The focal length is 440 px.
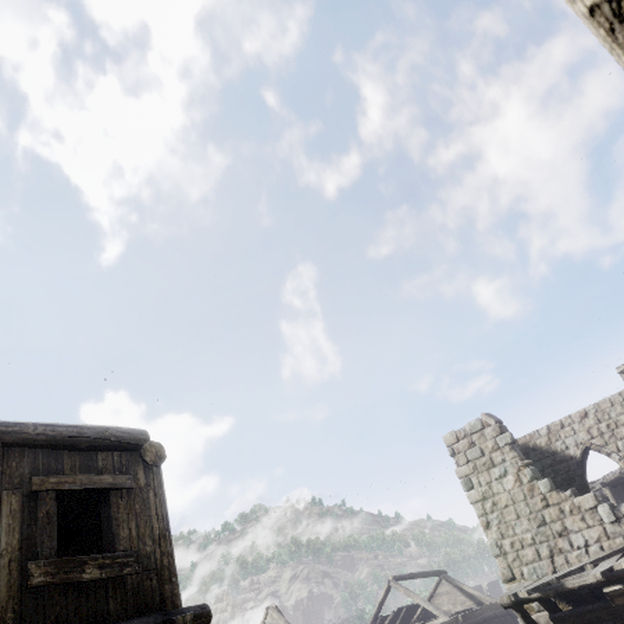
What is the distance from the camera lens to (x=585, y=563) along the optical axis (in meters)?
9.94

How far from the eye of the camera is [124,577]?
5.96m

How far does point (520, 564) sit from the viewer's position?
39.6 feet

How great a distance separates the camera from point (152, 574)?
20.3 feet

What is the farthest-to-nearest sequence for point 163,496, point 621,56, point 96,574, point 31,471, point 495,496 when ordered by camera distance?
1. point 495,496
2. point 163,496
3. point 31,471
4. point 96,574
5. point 621,56

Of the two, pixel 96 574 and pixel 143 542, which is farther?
pixel 143 542

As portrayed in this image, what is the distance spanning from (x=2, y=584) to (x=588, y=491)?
728 inches

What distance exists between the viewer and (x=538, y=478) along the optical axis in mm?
12614

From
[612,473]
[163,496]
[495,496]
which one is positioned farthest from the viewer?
[612,473]

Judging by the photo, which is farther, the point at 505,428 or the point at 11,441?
the point at 505,428

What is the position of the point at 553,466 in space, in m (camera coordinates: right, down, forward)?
(10.00, 6.46, 17.02)

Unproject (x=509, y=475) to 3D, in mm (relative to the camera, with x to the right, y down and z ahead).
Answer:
(6242, 5246, 13057)

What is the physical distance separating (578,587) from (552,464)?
850 cm

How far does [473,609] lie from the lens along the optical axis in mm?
24611

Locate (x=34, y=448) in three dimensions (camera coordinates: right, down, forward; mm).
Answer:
(-3931, 2011, 6424)

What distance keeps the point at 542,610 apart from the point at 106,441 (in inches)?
491

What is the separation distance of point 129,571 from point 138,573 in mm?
138

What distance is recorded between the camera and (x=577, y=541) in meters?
11.3

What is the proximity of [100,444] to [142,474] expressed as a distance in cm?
80

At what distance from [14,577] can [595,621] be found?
39.5ft

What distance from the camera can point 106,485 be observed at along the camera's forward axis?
21.4ft

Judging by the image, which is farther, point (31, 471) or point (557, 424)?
point (557, 424)

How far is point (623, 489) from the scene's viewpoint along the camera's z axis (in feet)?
87.6
